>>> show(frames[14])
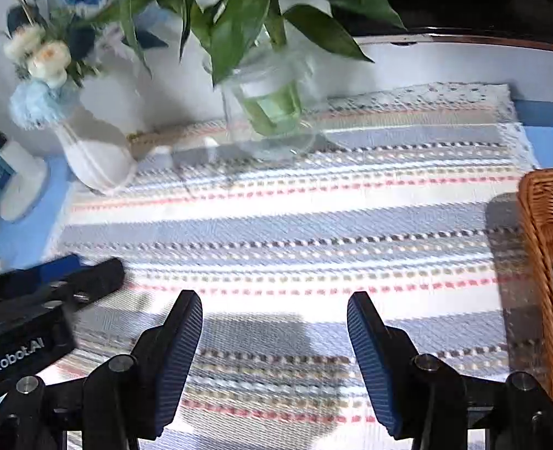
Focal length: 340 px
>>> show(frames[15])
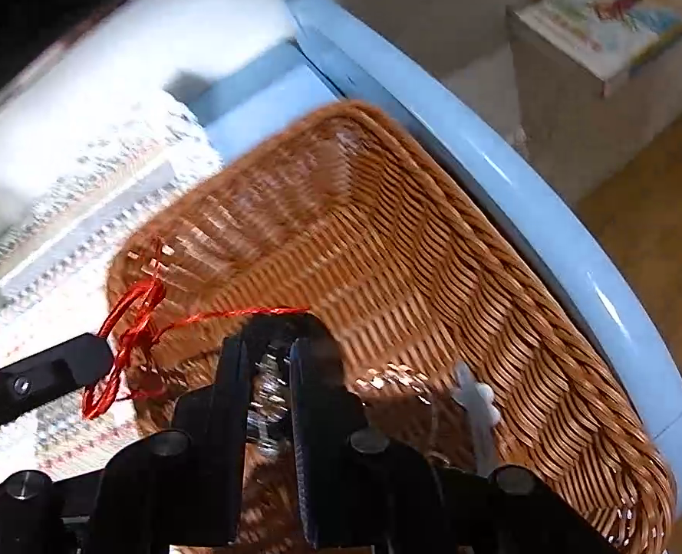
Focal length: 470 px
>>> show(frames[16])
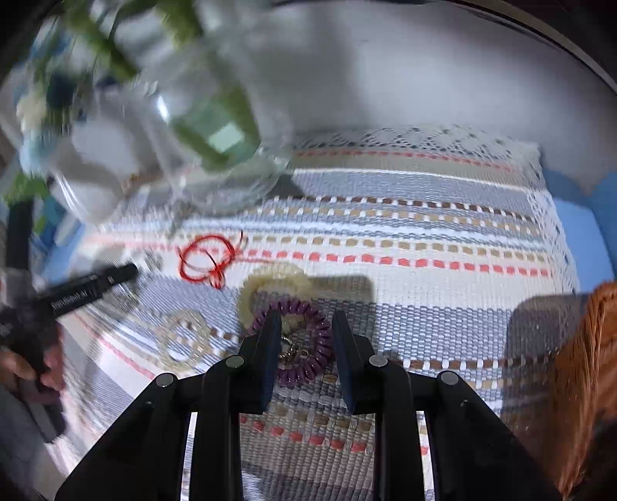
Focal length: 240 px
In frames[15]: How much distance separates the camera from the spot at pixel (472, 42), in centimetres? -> It's 52.4 centimeters away.
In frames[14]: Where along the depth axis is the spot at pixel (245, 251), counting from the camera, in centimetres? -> Close to 37.8 centimeters.
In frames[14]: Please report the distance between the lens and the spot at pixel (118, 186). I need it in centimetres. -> Around 47.5 centimeters.
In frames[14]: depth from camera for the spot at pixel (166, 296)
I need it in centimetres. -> Looks like 37.2 centimeters.
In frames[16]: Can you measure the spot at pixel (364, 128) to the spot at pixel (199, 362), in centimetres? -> They're about 27.0 centimeters apart.
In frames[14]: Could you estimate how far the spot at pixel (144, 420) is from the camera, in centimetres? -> Approximately 6.6 centimeters.
